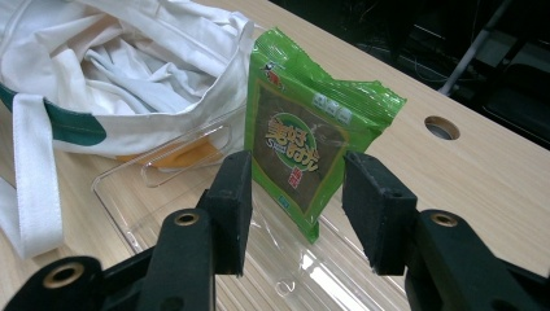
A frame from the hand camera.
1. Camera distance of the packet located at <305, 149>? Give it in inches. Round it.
8 in
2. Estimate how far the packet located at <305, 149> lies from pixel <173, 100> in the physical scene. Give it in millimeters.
200 mm
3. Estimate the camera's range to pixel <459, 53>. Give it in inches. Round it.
68 in
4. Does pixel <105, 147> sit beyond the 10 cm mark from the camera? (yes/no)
Yes
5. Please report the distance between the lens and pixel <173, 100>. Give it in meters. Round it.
0.34 m
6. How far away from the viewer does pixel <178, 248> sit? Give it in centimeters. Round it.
6 cm
